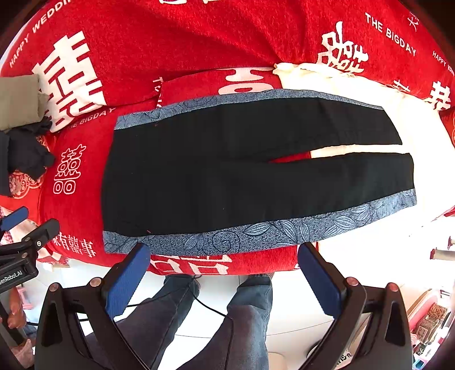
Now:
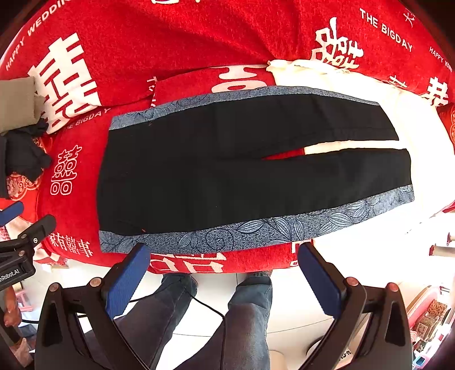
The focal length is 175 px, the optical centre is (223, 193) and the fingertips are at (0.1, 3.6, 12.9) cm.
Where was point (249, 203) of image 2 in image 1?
[256, 205]
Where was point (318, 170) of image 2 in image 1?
[323, 174]
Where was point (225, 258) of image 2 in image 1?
[231, 260]
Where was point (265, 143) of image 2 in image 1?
[272, 146]
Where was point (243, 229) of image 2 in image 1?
[250, 231]
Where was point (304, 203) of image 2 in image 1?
[309, 206]
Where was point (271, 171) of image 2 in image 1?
[277, 174]
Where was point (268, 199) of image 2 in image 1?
[274, 201]
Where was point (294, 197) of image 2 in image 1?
[298, 199]
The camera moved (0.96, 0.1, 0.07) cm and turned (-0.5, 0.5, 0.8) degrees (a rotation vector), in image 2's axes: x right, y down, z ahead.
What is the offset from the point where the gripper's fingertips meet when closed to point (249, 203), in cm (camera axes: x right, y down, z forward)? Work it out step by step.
Same point in image 1: (256, 205)
Lens distortion: small
Corrected for the turn = (256, 205) rotated by (0.5, -0.5, -0.8) degrees = (255, 203)
Shift in x = 255 - 249 = 6 px, too small to triangulate
Depth ≈ 29.4 cm
Right of the camera = (x - centre x) · depth / focal length = (249 - 223) · 29.4 / 175 = 4.4 cm
Down from the camera = (y - centre y) · depth / focal length = (203 - 193) · 29.4 / 175 = 1.7 cm
Offset = (right, down, depth) - fingertips = (4.4, 1.7, 29.4) - (0.1, 3.6, 12.9) = (4.3, -1.9, 16.5) cm
If I closed now, would that point be between the fingertips? no
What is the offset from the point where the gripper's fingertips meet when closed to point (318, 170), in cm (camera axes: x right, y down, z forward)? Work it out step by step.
Same point in image 1: (323, 174)
Lens distortion: too large to triangulate
Depth ≈ 28.2 cm
Right of the camera ≈ 17.2 cm
Down from the camera ≈ -4.1 cm
Offset = (right, down, depth) - fingertips = (17.2, -4.1, 28.2) - (0.1, 3.6, 12.9) = (17.1, -7.7, 15.3) cm
If I closed now, would that point be between the fingertips? no
